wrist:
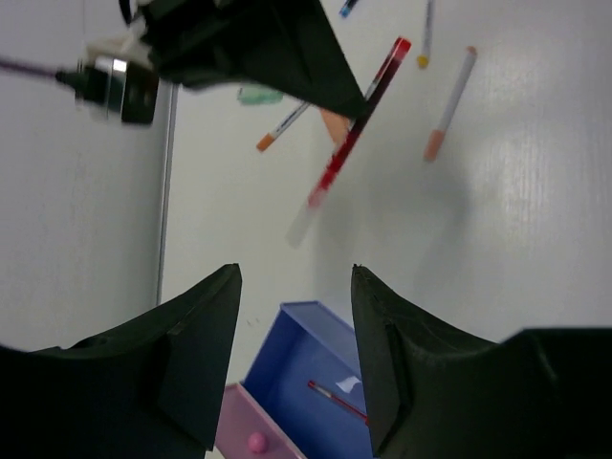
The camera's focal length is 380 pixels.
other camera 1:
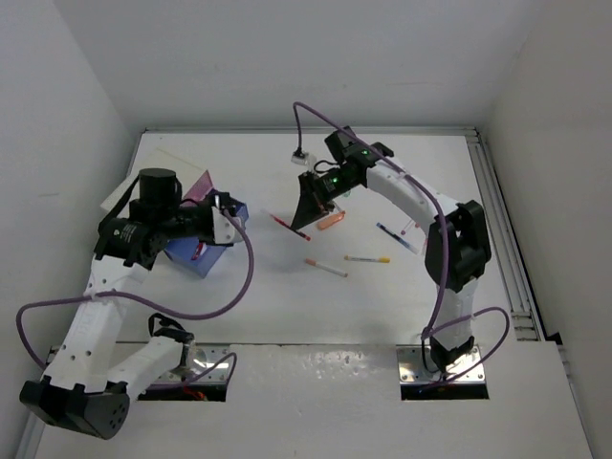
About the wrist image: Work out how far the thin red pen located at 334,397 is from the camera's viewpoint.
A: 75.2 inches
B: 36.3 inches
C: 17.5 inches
C
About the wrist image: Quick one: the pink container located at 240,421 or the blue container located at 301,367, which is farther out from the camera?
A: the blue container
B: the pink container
A
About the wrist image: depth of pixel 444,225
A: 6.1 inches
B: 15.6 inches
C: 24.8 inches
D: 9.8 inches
B
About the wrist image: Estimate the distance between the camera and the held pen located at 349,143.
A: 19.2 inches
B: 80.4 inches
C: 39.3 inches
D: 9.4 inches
D
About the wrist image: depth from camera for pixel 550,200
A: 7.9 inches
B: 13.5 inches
B
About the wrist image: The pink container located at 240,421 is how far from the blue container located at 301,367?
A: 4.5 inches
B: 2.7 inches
A
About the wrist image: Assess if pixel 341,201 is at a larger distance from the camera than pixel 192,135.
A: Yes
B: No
B
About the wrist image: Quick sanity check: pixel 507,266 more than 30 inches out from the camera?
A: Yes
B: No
B
